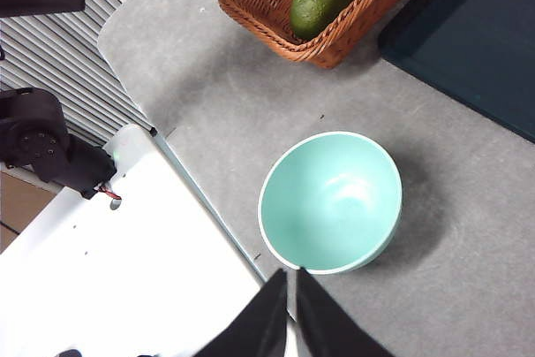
Input: The avocado @ (320, 1): lateral and vertical shift needed to align the TCP? Measure in m.
Output: right 0.03; up 0.10
Input: Along the gripper's forward direction, how far do the fingertips have left to the avocado @ (320, 1)? Measure in m.
Output: 0.33
Input: need to line up on the basket @ (335, 41), how much each way
Measure in m.
Output: right 0.04; up 0.06
Input: How far forward until the jaws are level with the bowl @ (328, 201)? Measure in m.
Output: 0.24
Input: For the bowl @ (328, 201), what's the left/right correction for the gripper? Measure in m.
Output: right 0.04
